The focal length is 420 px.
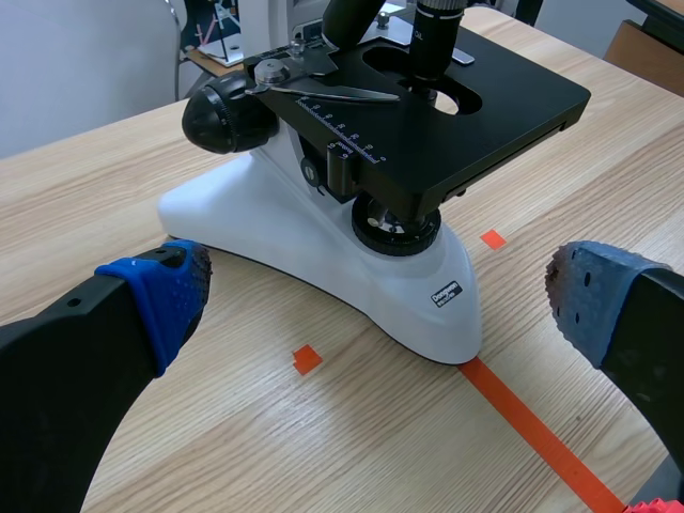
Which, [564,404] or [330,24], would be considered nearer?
[330,24]

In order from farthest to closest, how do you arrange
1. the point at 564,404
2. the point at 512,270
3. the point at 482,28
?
the point at 482,28, the point at 512,270, the point at 564,404

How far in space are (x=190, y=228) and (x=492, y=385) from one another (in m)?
0.27

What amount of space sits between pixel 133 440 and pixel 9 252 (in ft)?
0.75

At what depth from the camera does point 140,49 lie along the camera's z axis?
1289 millimetres

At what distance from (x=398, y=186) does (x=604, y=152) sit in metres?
0.44

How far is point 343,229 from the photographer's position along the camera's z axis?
30.8 cm

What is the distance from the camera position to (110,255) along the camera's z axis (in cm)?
37.7

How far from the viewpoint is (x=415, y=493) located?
268 millimetres

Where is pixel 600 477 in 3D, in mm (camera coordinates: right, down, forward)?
(170, 142, 277)

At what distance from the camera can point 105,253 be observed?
37.8 cm

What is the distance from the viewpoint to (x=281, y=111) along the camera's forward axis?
0.22 meters

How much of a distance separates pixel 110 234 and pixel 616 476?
0.45 m

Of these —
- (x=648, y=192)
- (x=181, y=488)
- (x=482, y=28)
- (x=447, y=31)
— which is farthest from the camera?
(x=482, y=28)

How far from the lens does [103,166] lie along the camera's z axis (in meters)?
0.45

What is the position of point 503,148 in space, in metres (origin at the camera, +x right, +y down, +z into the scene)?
(0.073, -0.053, 0.192)

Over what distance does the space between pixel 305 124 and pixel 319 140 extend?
0.49 inches

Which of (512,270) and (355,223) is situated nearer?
(355,223)

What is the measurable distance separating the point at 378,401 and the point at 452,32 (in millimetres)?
236

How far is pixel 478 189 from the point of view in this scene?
1.462 ft

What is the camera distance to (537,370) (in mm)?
322

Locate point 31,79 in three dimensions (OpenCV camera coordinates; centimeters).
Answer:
(-85.5, -50.3, 113.2)
